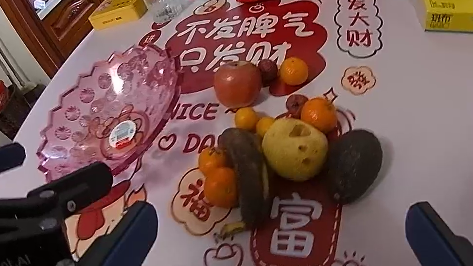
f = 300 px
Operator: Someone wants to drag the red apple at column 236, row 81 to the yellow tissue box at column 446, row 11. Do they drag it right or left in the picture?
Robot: Right
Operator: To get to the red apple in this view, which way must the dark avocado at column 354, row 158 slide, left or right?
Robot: Left
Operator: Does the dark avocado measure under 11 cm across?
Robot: Yep
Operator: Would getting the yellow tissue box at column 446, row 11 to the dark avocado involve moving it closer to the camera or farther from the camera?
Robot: Closer
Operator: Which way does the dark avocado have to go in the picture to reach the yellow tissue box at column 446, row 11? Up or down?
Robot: Up
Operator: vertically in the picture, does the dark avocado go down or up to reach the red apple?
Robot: Up
